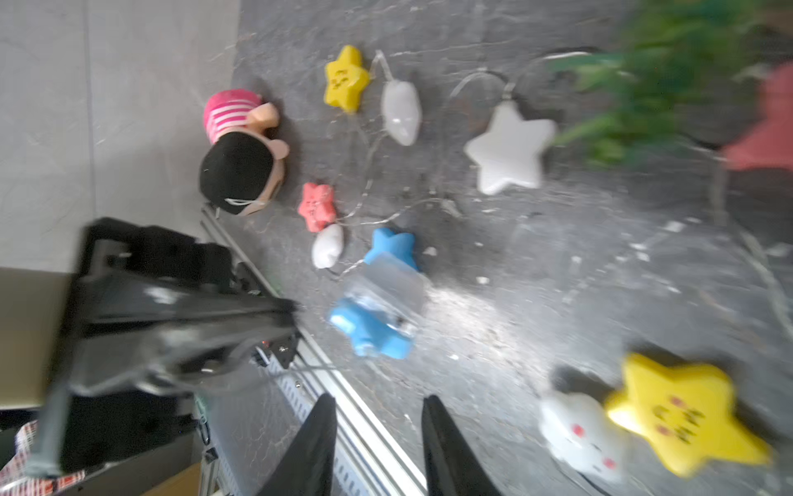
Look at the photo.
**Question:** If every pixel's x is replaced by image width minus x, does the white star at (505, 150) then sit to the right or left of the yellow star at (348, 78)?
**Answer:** Left

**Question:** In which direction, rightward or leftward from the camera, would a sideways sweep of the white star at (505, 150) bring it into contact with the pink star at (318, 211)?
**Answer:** Leftward

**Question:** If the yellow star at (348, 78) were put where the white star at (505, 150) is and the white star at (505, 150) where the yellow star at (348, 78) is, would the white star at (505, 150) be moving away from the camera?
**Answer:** Yes

